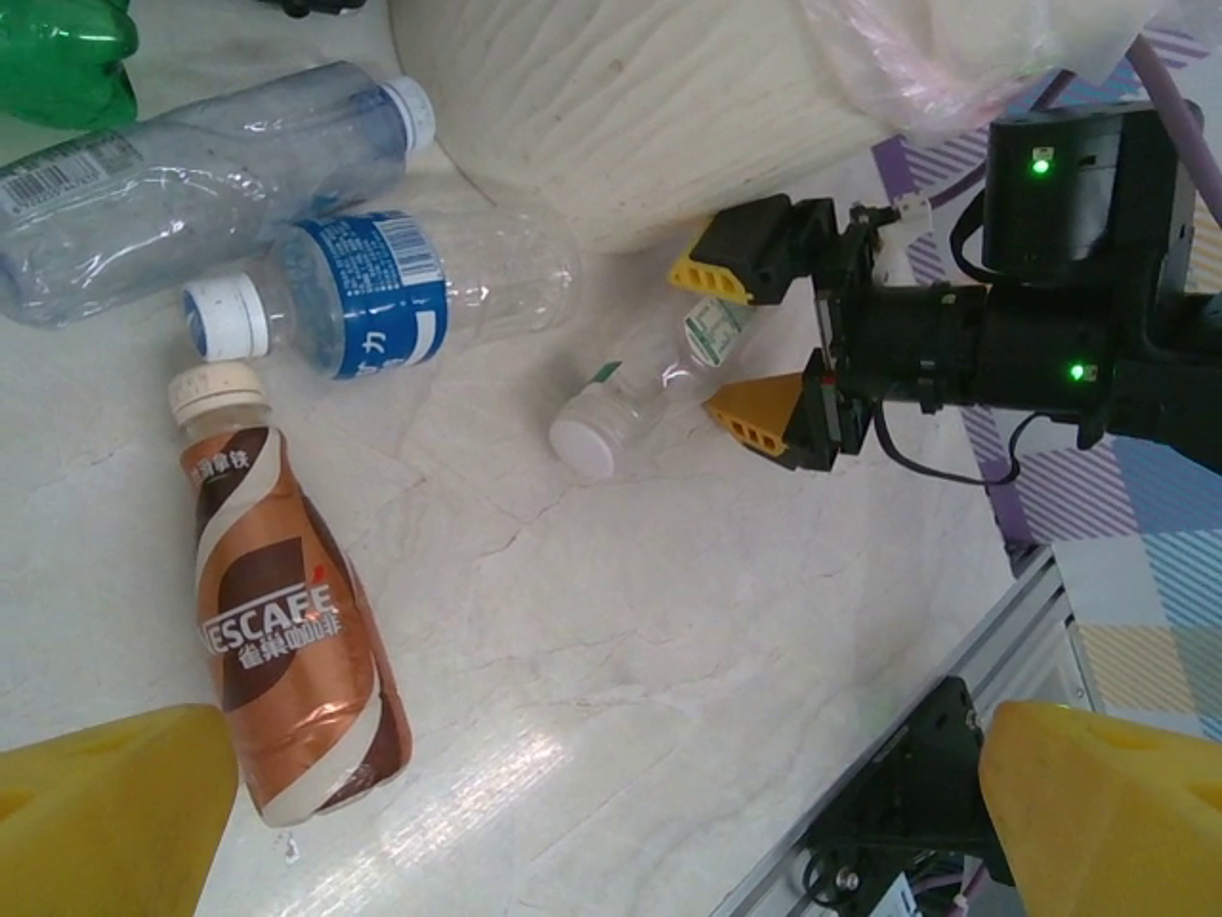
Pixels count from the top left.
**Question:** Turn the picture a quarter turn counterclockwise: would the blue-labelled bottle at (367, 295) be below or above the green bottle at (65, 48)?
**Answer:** Above

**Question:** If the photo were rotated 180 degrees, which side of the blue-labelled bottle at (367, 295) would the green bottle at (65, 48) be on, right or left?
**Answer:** Right

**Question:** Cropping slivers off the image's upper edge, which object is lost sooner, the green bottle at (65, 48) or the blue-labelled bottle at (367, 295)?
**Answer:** The green bottle

